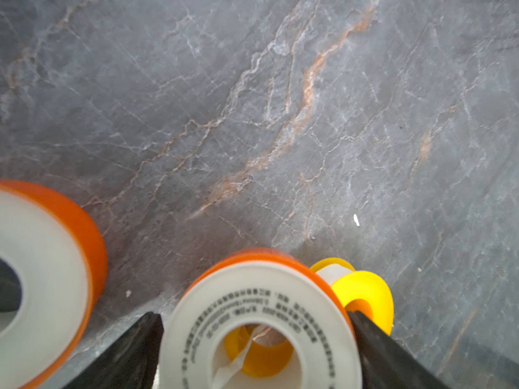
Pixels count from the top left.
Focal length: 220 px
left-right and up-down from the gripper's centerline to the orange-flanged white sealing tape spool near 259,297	Right by 0.2 cm, then up by 2.7 cm.
